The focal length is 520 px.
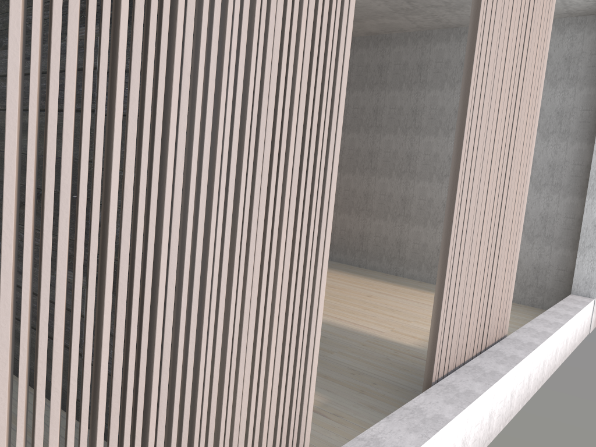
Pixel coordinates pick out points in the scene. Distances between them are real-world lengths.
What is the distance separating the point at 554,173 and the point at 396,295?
1.91 metres

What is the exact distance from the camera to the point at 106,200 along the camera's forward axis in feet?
3.11

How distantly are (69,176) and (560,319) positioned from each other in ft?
11.9

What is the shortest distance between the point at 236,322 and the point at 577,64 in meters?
4.79

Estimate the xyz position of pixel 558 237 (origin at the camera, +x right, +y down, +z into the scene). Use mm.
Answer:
(2482, 136, 4919)

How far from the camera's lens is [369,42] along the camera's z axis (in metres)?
6.12

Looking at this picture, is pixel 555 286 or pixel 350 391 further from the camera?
pixel 555 286

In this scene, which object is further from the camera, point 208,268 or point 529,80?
point 529,80

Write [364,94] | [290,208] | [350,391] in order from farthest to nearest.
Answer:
[364,94] → [350,391] → [290,208]

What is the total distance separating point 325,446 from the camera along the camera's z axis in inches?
85.1

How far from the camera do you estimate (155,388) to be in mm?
1067

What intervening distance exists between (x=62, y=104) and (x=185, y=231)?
143 centimetres

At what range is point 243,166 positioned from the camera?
1.18 metres

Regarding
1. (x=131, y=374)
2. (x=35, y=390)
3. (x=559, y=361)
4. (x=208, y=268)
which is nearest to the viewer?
(x=35, y=390)

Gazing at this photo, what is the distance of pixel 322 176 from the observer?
1.42m

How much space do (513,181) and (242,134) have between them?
82.3 inches

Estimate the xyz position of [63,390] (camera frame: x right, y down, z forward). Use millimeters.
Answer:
(-1017, 724, 2240)

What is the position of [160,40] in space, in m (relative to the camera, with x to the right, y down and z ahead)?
(-0.26, -0.34, 0.97)

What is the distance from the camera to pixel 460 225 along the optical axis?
90.0 inches

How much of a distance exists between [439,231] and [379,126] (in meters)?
1.44

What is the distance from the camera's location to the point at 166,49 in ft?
3.19

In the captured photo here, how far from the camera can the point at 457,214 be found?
225 centimetres
